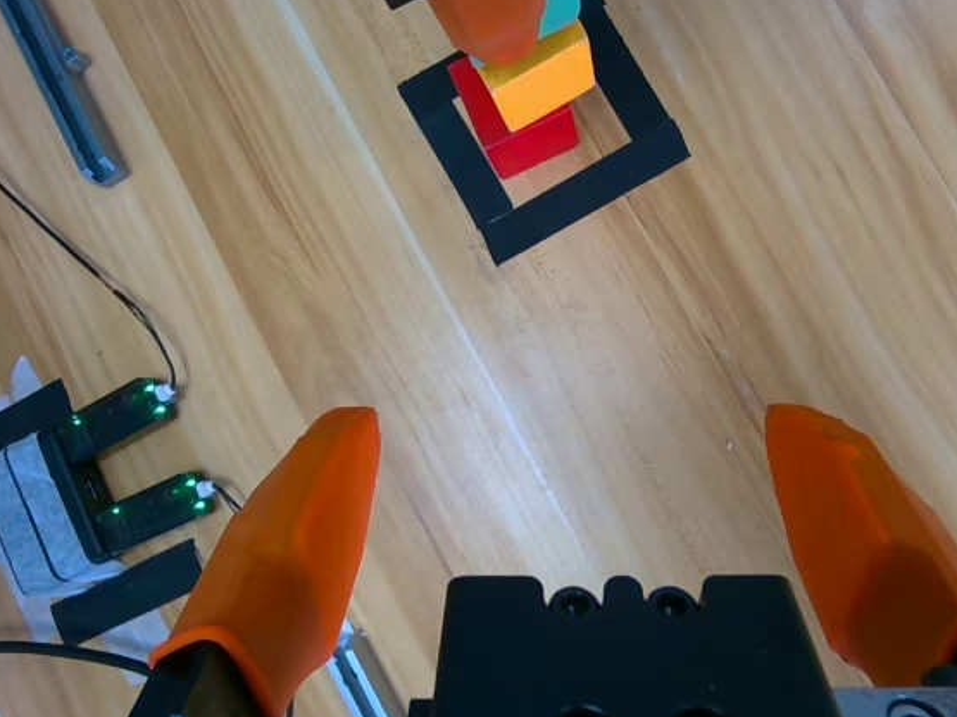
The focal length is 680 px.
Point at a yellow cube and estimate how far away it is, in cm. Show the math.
Position in the image: (530, 88)
Endpoints: (494, 101), (591, 52)
Span in pixels = sqrt((591 - 494)**2 + (101 - 52)**2) = 109 px
Physical span ~ 4.0 cm
Distance = focal length * physical span / span in pixels = 680 * 4.0 / 109 = 25.0 cm
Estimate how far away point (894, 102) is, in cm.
29.5
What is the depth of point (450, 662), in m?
0.072
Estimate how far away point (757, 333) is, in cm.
30.2
